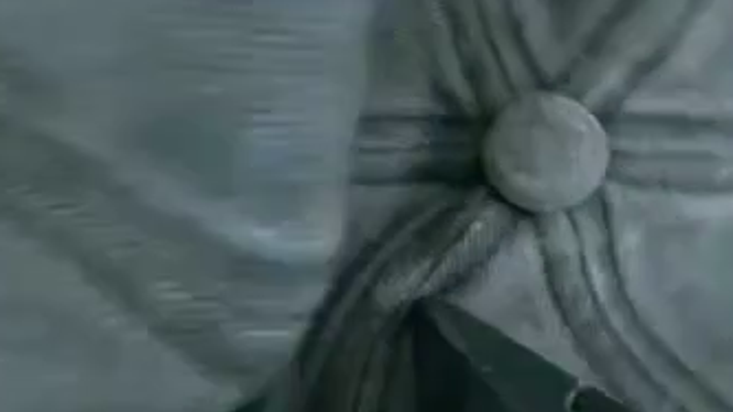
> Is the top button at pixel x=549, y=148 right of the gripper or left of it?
Easy: right.
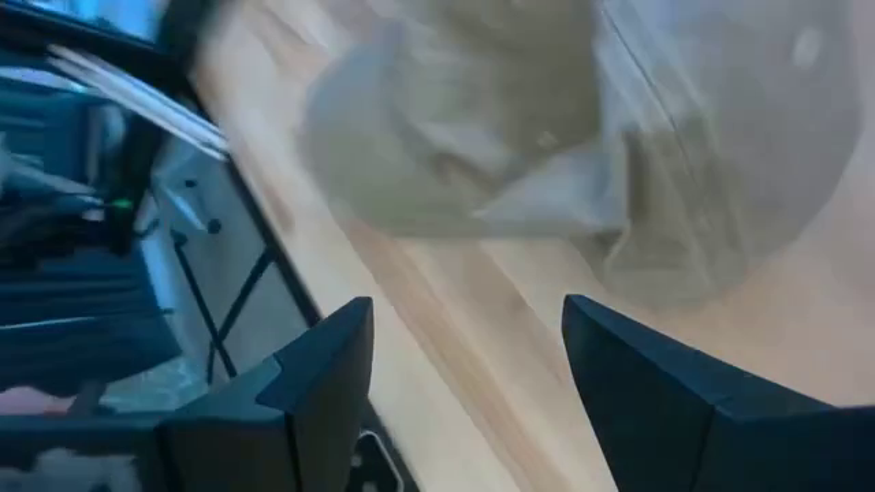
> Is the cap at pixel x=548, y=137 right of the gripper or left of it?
Easy: right.
